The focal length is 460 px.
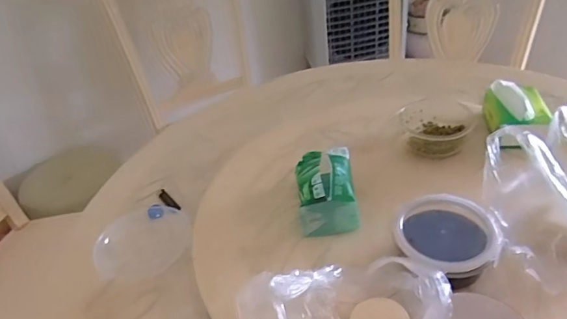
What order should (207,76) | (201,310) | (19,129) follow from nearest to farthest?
(201,310)
(19,129)
(207,76)

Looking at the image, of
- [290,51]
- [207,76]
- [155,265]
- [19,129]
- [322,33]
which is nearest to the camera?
[155,265]

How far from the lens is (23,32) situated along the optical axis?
155.0 cm

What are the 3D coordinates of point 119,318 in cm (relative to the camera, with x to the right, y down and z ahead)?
(-25.4, 24.7, 71.1)

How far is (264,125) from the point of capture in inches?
43.65

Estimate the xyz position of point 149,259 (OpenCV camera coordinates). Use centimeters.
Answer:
(-23.2, 17.3, 79.4)

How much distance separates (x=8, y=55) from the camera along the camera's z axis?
154.4 cm

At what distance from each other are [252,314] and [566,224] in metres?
0.433

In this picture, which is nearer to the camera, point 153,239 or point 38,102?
point 153,239

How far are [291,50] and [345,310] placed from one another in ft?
6.686

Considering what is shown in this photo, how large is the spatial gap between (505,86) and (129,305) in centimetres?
81.6

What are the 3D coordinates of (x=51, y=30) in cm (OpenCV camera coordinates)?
(-80.3, -44.6, 158.2)

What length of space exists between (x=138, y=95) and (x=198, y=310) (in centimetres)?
119.4

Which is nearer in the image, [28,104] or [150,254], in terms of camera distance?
[150,254]

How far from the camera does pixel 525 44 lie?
59.15 inches

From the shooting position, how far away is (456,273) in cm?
62.3

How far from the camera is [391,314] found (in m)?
0.596

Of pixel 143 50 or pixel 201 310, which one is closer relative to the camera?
pixel 201 310

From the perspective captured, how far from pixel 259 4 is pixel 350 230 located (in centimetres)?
190.3

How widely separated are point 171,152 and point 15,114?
2.773ft

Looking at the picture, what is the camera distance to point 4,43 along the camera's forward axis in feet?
5.023

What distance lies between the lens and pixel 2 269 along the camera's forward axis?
114.6cm

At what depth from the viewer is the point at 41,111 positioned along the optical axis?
165.2 cm
